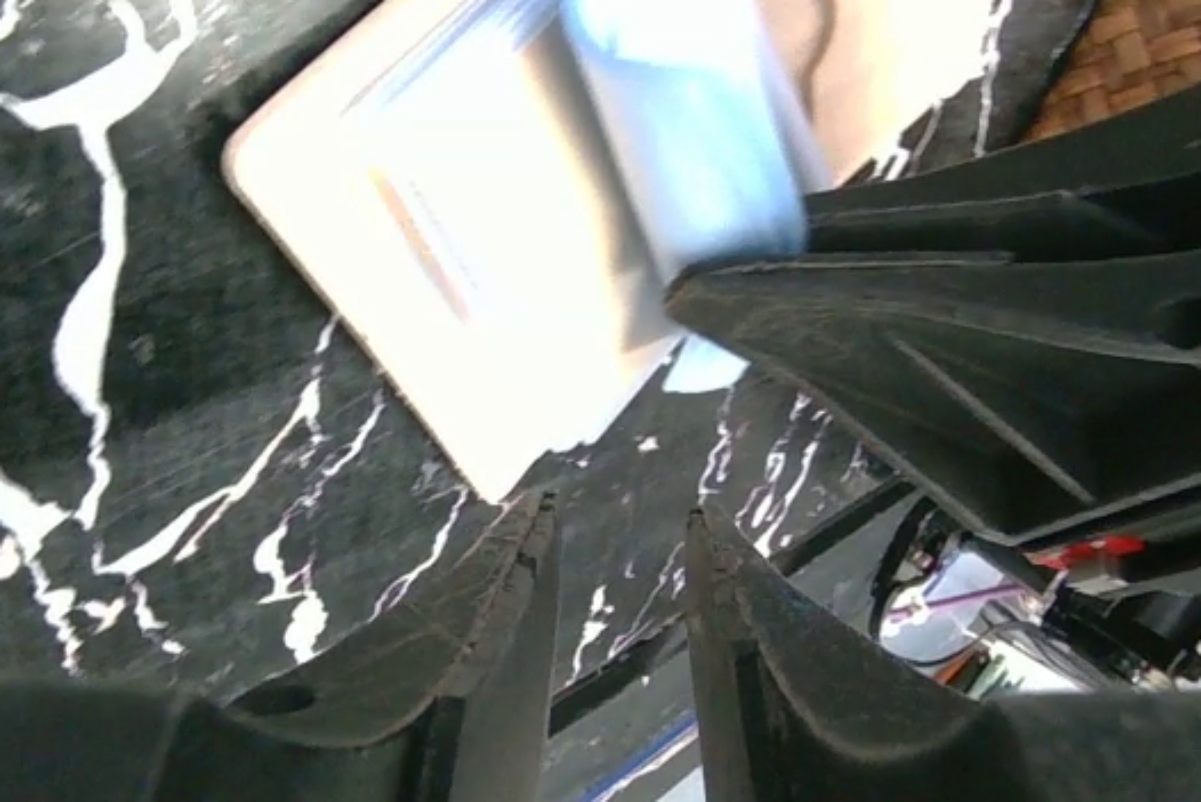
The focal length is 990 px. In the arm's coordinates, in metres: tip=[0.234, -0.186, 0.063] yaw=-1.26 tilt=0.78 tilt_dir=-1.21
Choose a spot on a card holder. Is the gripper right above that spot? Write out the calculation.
Card holder: at (439, 250)
Spot straight below the gripper: (430, 353)
Offset right in the picture: about 0.005 m
Offset up in the picture: about 0.020 m
Picture right, in the arm's axes = (cos(yaw), sin(yaw)) = (cos(-1.26), sin(-1.26)) = (0.306, -0.952)
Picture up, in the arm's axes = (-sin(yaw), cos(yaw)) = (0.952, 0.306)
Move = offset right * picture right + offset up * picture up = 0.005 * (0.306, -0.952) + 0.020 * (0.952, 0.306) = (0.021, 0.001) m
Goal = tip + move = (0.234, -0.186) + (0.021, 0.001) = (0.255, -0.185) m
Length of the move = sqrt(0.021^2 + 0.001^2) = 0.021 m
Lined up (within 0.02 m)? 0.021 >= 0.02, so no
